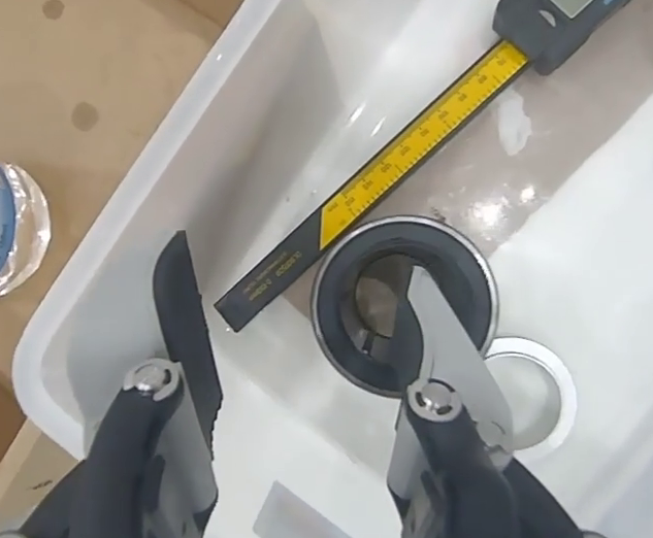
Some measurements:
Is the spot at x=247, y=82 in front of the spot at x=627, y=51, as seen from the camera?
yes
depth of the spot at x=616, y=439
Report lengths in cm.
19.6cm
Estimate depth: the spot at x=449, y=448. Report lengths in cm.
8.5cm
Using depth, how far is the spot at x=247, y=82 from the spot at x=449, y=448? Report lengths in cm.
10.0cm
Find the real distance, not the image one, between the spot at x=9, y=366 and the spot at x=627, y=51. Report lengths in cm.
30.5cm
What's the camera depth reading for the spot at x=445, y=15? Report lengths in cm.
20.7cm
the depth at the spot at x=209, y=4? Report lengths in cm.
20.1cm
